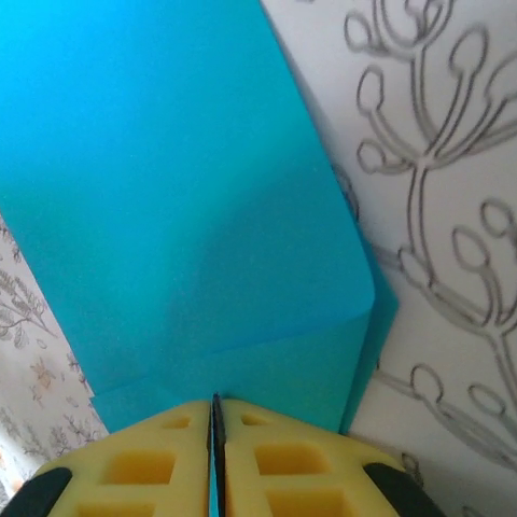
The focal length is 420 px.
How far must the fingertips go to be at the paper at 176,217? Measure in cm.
5 cm
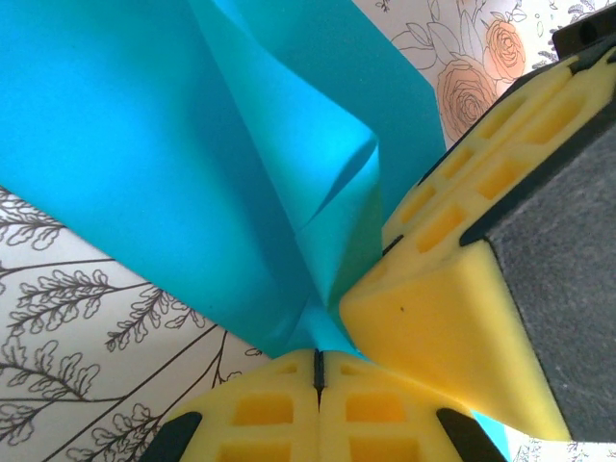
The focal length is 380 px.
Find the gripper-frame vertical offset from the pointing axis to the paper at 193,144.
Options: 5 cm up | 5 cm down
5 cm up
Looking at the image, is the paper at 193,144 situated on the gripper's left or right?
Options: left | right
left
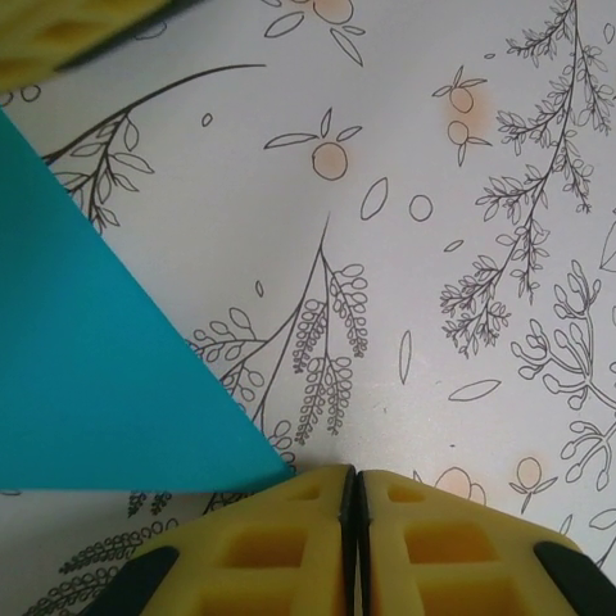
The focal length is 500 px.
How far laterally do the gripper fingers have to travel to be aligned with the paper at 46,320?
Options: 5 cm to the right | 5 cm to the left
5 cm to the left
